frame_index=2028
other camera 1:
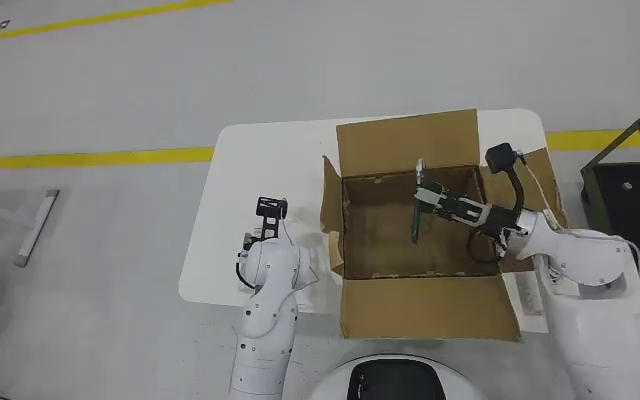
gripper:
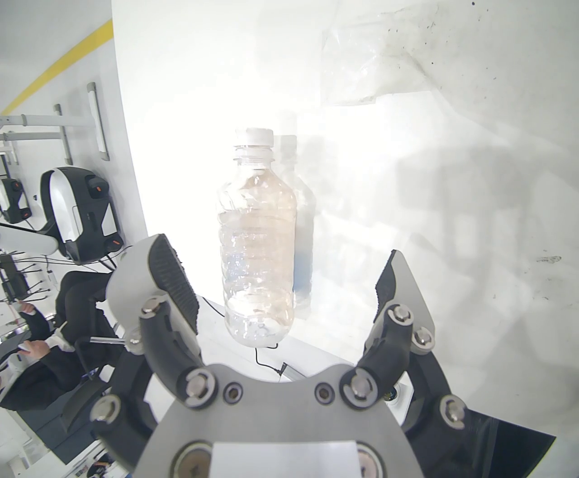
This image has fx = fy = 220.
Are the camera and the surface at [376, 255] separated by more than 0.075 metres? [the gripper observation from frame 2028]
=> Yes
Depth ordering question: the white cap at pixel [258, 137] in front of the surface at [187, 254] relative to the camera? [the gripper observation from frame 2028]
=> Yes
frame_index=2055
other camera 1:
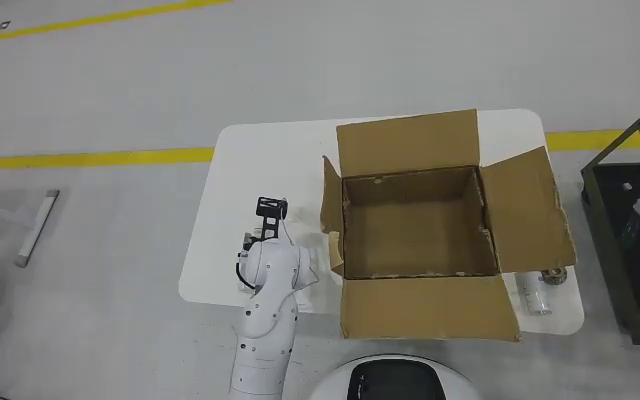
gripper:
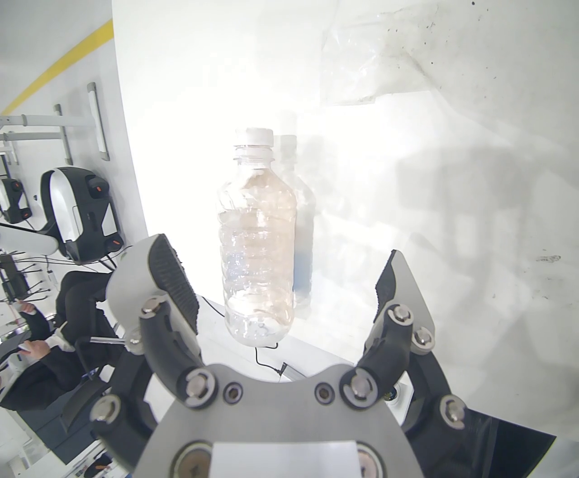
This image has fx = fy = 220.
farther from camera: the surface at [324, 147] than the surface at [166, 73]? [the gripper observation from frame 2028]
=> No
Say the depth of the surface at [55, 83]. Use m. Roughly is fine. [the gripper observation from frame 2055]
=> About 1.48 metres from the camera.
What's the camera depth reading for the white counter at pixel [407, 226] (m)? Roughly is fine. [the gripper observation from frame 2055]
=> Approximately 0.15 metres.
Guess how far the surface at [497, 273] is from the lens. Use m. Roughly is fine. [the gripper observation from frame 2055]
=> I'd estimate 0.13 metres.
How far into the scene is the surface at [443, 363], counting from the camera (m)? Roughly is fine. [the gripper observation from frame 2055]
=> 0.17 metres or so.
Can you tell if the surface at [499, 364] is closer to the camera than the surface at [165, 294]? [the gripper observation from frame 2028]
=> No
